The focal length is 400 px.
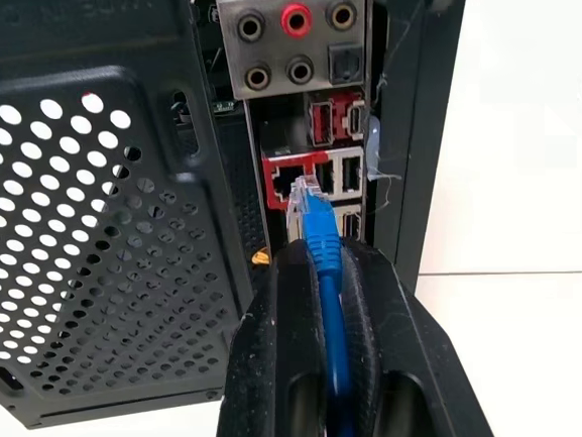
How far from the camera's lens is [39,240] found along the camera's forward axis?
12.6cm

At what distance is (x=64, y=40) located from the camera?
0.092 meters

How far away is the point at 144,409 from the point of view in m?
0.197

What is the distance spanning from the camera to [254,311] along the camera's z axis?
0.070 metres

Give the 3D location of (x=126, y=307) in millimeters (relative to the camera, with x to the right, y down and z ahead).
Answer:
(-63, 34, 150)

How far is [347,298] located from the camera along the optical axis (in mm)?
75

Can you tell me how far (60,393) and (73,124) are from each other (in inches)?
5.37

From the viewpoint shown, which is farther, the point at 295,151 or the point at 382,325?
the point at 295,151

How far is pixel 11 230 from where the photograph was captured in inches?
4.80

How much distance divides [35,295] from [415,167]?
13.9 cm

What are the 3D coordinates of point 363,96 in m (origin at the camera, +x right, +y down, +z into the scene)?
(0.021, -0.036, 0.117)

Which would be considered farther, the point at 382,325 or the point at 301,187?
the point at 301,187

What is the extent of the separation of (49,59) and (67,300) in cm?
8.8

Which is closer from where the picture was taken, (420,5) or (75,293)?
(420,5)

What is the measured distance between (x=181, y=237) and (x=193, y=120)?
0.136 ft

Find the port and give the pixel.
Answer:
[283, 185]

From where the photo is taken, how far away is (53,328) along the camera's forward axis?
15.2 centimetres

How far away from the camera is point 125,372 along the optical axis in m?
0.176
